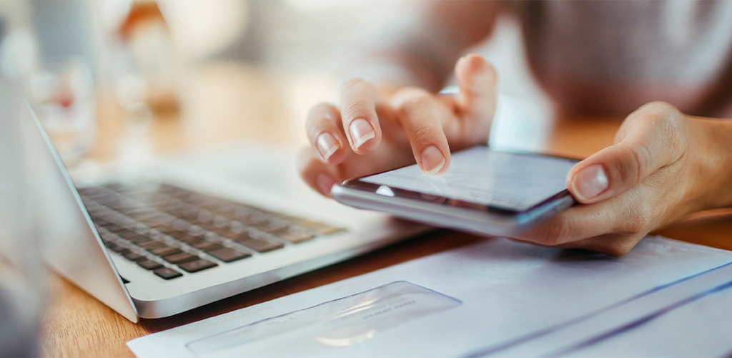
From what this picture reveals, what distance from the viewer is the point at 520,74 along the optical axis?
3.02ft

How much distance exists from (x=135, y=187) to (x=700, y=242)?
51 centimetres

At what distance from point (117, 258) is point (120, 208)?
0.14 meters

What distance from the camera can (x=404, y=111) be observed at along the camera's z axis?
36 centimetres

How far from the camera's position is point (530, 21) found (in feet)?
2.55

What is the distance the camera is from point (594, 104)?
2.38ft

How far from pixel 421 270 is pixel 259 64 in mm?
2397

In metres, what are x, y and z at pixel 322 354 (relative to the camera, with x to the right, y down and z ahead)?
(-0.02, 0.08, 0.21)

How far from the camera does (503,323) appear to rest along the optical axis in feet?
0.74

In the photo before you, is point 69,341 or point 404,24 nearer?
point 69,341

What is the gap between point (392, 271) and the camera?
0.30m

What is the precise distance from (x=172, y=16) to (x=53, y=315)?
7.43ft

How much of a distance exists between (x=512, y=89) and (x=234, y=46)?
1.94 metres

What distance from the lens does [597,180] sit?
0.83 ft

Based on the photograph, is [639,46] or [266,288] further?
[639,46]

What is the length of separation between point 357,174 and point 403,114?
0.26 ft

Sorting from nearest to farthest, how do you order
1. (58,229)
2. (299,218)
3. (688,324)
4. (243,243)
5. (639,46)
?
(688,324) → (58,229) → (243,243) → (299,218) → (639,46)

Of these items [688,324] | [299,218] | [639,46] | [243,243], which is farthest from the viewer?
[639,46]

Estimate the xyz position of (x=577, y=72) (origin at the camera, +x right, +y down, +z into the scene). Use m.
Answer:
(0.32, -0.16, 0.73)

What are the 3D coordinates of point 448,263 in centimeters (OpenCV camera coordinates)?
(5, 5, 31)

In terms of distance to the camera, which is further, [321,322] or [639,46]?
[639,46]

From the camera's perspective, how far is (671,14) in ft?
2.06

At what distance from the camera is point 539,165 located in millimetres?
336
